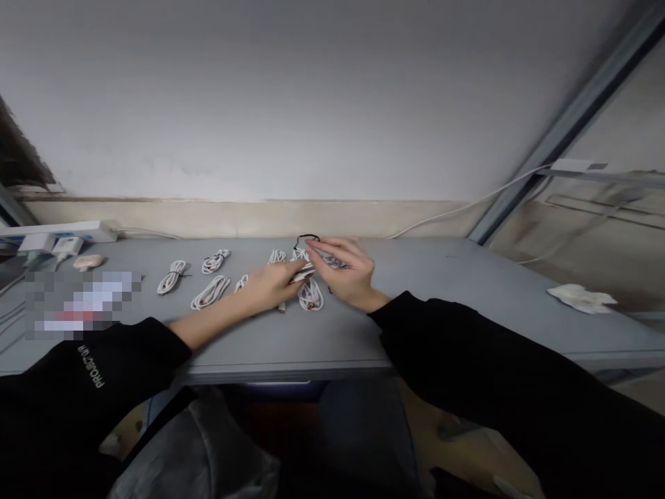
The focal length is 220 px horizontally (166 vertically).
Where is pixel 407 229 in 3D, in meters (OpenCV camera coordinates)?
(0.193, -0.073, 0.664)

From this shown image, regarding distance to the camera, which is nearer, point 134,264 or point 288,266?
point 288,266

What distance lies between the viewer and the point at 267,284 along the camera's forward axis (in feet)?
0.87

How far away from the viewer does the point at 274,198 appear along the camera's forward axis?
49.0 centimetres

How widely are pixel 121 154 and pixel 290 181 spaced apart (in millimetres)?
357

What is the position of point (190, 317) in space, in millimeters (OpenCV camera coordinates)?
(-161, 105, 219)

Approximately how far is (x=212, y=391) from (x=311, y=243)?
0.46 meters

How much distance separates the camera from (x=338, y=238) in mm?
284

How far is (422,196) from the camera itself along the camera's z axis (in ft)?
2.01

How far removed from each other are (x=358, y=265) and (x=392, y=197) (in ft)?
1.29

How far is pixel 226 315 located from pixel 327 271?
0.457 ft

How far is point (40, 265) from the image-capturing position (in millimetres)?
296

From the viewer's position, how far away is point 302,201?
517 millimetres

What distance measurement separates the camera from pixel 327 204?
0.54 metres

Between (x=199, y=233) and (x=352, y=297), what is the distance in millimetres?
428

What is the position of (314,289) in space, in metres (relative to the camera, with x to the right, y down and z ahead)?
(-0.032, 0.090, 0.378)

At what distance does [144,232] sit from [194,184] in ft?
0.70

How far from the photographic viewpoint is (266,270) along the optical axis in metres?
0.27

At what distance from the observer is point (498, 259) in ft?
2.07
